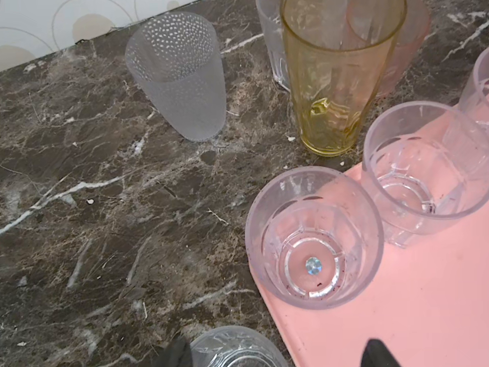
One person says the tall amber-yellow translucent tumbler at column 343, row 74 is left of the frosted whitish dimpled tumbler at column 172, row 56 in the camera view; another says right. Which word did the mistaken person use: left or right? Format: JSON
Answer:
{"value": "left"}
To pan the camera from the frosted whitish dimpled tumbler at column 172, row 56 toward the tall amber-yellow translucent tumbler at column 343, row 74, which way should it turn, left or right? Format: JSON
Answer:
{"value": "right"}
